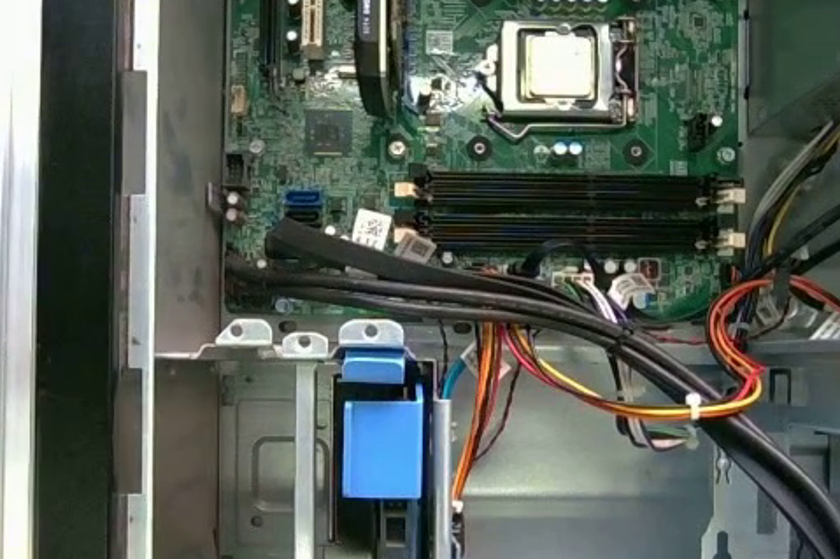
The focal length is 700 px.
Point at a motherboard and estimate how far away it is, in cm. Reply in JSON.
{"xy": [453, 97], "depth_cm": 33.1}
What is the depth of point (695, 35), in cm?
33.4
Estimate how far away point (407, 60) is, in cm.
33.1
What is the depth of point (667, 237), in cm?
32.6
